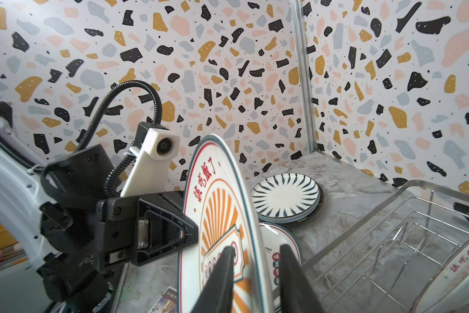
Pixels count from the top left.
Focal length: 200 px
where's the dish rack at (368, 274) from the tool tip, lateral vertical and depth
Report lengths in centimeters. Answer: 20.8cm to the right, then 27.9cm down, then 15.8cm forward
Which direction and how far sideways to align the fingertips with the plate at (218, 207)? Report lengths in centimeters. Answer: 2.6cm to the left
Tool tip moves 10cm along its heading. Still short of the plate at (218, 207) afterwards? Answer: No
